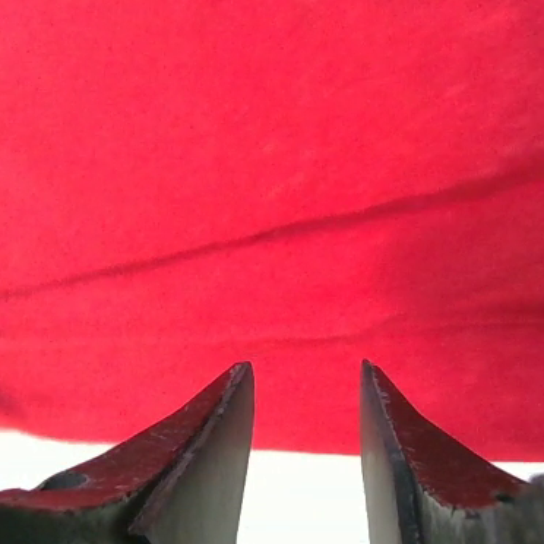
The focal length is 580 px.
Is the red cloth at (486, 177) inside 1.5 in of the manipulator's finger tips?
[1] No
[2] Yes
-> [1]
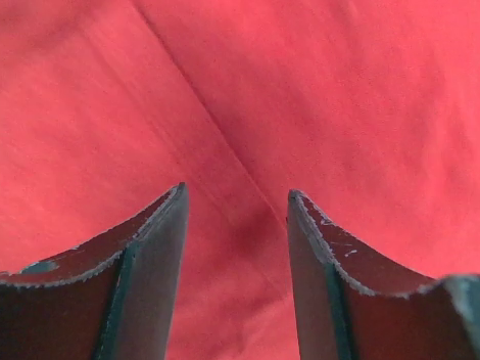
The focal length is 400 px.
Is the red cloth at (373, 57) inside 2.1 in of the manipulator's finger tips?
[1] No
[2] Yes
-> [1]
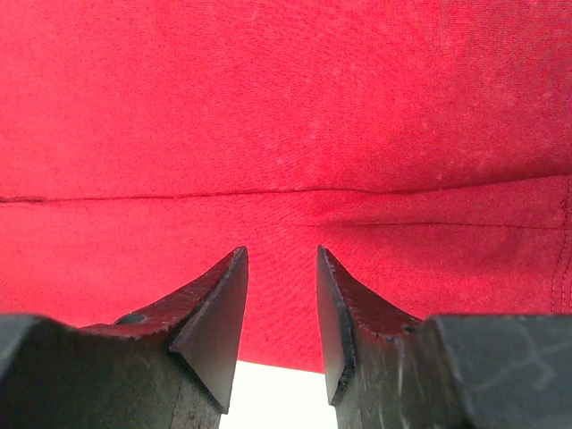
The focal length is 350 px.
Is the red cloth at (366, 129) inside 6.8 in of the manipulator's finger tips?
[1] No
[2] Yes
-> [2]
